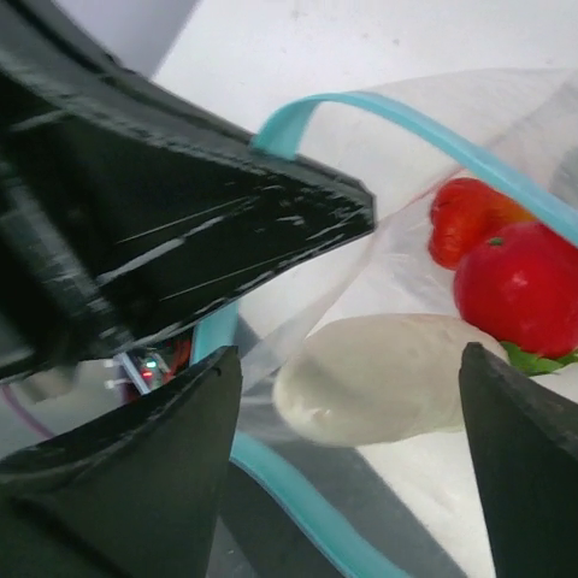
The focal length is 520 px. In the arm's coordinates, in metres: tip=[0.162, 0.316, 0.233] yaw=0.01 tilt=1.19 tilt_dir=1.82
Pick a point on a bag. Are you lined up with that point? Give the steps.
Bag: pixel (525, 129)
Going straight down, the gripper lands at: (520, 387)
Error right in the image ≈ 0.019 m
Error up in the image ≈ 0.177 m
Image right, in the arm's axes = (cos(yaw), sin(yaw)) = (cos(0.01), sin(0.01)) = (1.000, 0.010)
Image up, in the arm's axes = (-sin(yaw), cos(yaw)) = (-0.010, 1.000)
Move = error right * image right + error up * image up = 0.019 * (1.000, 0.010) + 0.177 * (-0.010, 1.000) = (0.017, 0.177) m
New position = tip + move = (0.162, 0.316) + (0.017, 0.177) = (0.179, 0.493) m
Distance to move = sqrt(0.017^2 + 0.177^2) = 0.178 m
Lined up (within 0.02 m)? 0.178 >= 0.02, so no
